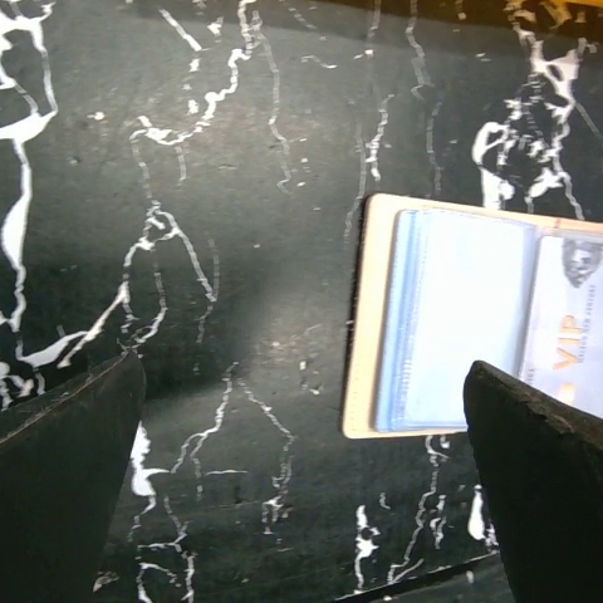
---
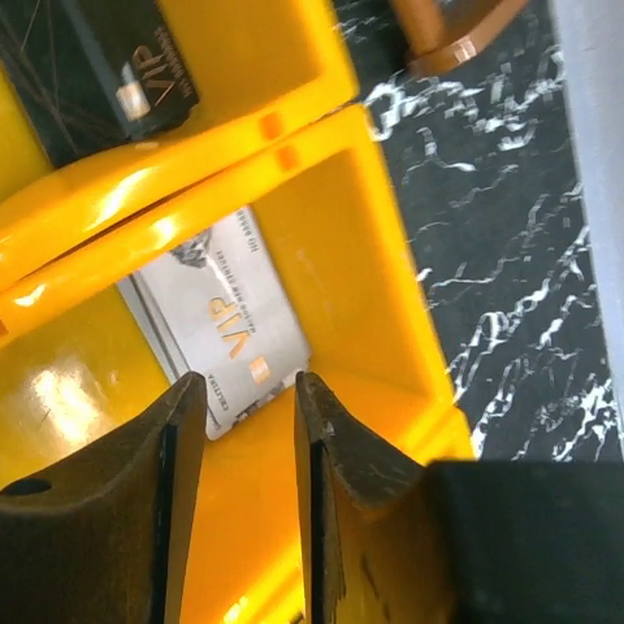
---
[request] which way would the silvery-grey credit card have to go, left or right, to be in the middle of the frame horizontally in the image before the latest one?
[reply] left
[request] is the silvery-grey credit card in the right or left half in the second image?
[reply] left
